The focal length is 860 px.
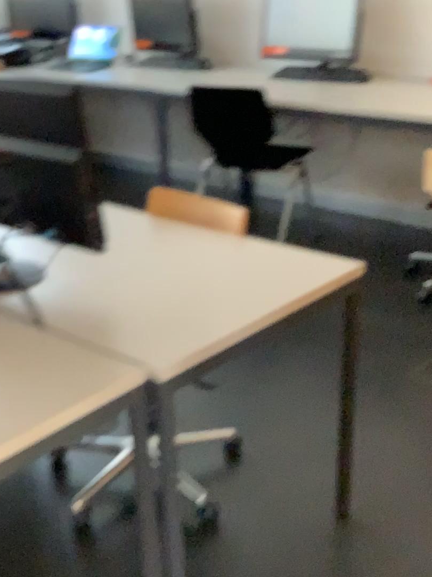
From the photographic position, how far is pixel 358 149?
15.5ft

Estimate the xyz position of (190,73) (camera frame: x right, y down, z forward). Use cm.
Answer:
(-14, -117, 479)

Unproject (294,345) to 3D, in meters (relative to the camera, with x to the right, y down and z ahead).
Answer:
(0.31, 0.22, 3.38)

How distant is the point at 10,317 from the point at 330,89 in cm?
270

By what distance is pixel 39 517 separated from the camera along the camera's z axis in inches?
93.2

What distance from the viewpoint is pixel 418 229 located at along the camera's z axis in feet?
14.7

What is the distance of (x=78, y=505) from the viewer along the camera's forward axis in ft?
7.74

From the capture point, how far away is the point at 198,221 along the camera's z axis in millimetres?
2469

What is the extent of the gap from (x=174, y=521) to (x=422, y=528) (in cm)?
81

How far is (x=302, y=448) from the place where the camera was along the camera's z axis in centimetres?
269

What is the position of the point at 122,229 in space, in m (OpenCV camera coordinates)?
(-0.26, -0.17, 2.43)

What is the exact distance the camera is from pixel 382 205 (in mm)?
4671

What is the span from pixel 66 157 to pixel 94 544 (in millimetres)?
1032

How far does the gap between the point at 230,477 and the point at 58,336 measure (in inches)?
38.2

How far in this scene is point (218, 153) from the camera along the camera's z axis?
438 centimetres

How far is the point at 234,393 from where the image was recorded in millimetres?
2973
